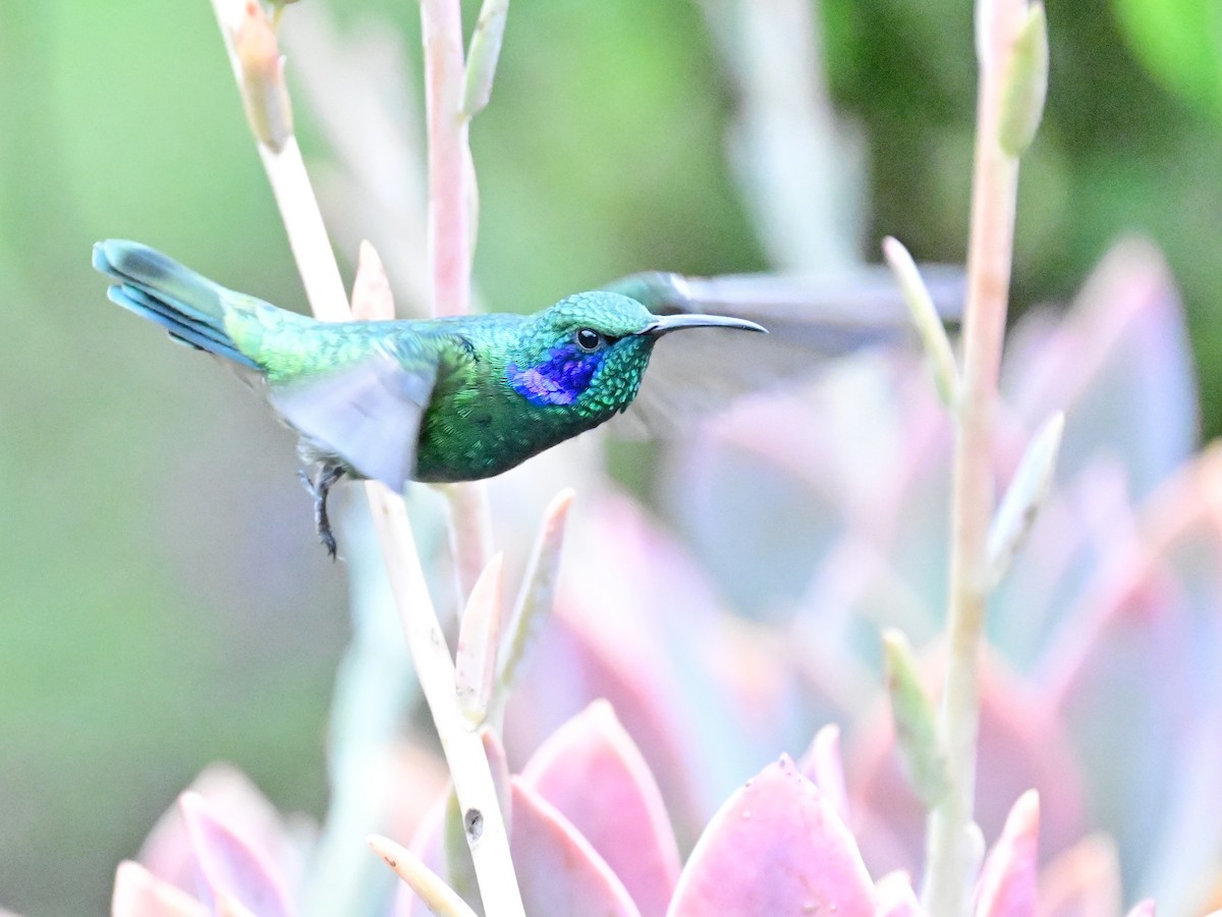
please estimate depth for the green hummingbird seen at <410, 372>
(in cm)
29.0 centimeters.
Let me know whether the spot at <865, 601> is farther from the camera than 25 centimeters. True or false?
True.
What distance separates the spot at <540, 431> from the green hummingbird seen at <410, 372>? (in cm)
2.3 centimeters.
